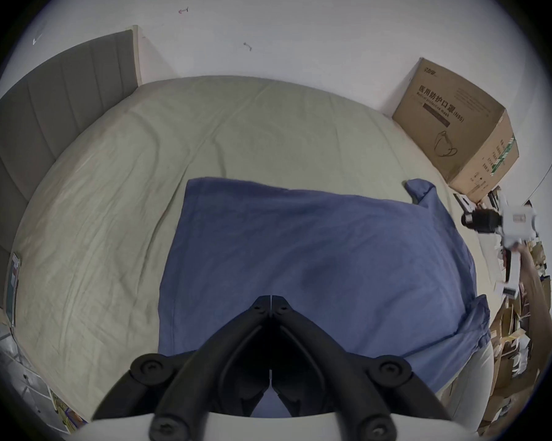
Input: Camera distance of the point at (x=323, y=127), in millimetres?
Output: 422 millimetres
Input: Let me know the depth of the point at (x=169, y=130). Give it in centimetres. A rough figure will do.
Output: 31 centimetres
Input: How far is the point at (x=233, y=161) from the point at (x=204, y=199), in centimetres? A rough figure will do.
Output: 9 centimetres
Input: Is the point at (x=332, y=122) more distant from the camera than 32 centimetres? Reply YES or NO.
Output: YES
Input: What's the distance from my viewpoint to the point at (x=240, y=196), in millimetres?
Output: 228 millimetres
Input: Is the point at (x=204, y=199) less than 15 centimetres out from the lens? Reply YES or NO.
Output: NO
